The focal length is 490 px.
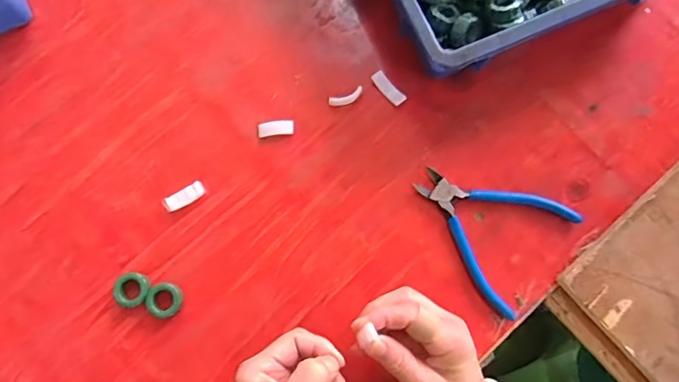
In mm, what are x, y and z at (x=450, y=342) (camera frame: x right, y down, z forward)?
(83, 113, 366)

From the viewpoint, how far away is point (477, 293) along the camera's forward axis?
45.4 centimetres

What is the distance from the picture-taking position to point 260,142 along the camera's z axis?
48.1cm

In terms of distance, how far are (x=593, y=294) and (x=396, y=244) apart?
0.589ft

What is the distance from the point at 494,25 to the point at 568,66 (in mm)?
110

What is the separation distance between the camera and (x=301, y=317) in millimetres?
454

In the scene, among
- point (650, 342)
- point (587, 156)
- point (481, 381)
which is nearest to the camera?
point (481, 381)

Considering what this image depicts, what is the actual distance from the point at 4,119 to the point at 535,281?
1.773ft

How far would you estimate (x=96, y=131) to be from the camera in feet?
1.609

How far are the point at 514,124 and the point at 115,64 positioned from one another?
0.409 meters

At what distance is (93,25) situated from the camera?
1.682 feet

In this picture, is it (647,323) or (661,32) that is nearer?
(647,323)

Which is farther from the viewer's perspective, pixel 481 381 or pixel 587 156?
pixel 587 156

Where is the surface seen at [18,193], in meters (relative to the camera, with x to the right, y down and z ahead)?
(-0.312, 0.002, 0.478)

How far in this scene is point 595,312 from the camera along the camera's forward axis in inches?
17.34

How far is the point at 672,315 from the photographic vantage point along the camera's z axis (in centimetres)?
43.7

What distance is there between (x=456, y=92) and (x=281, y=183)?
0.197m

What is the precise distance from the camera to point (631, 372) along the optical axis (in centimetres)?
44.3

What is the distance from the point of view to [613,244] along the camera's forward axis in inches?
17.58

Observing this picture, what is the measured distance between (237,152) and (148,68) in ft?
0.435

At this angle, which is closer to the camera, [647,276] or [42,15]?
[647,276]

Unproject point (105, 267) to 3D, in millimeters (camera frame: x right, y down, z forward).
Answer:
(-220, 72, 462)

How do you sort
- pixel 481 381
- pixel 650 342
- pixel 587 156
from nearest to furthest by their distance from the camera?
1. pixel 481 381
2. pixel 650 342
3. pixel 587 156
